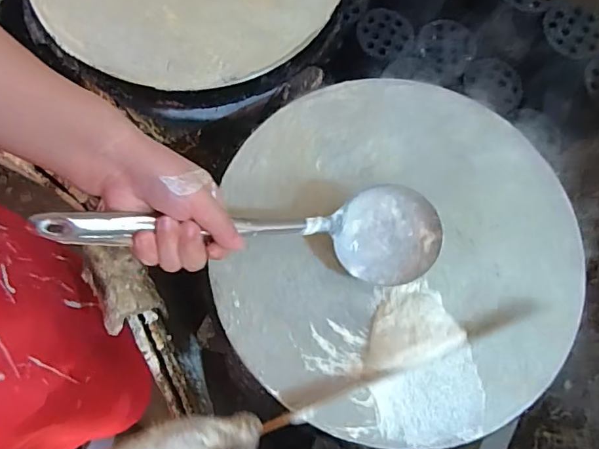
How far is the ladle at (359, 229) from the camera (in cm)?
40.2
